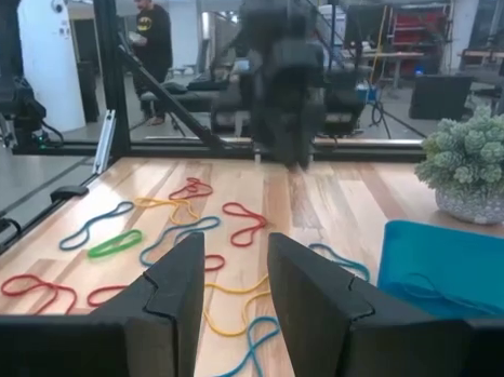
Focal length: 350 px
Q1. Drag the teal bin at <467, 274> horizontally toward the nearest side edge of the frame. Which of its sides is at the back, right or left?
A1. Left

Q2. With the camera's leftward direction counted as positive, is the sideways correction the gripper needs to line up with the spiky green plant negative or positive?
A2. Negative

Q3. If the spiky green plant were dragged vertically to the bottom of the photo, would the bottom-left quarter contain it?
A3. No

